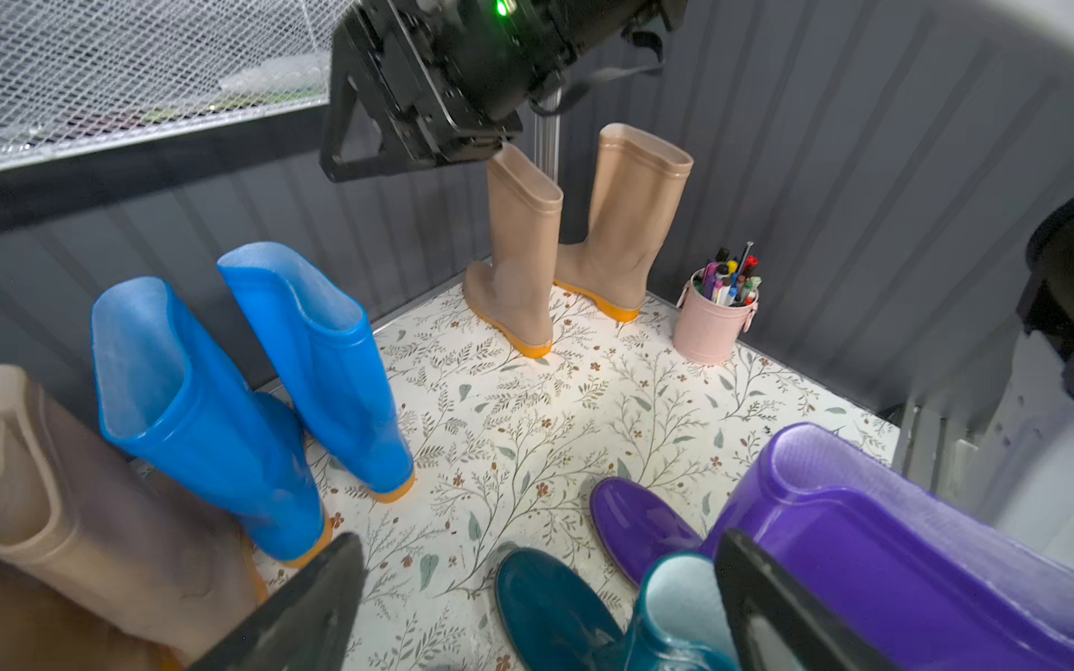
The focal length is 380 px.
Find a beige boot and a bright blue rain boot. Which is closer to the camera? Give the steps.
Beige boot: at (643, 169), depth ~ 52.0 cm
Bright blue rain boot: at (311, 325), depth ~ 27.2 cm
Compare the depths: 27.2 < 52.0
Closer: bright blue rain boot
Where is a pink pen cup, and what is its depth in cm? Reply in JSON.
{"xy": [710, 325], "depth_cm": 56.2}
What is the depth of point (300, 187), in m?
0.506
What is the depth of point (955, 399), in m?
0.526
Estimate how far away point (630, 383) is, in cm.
58.1
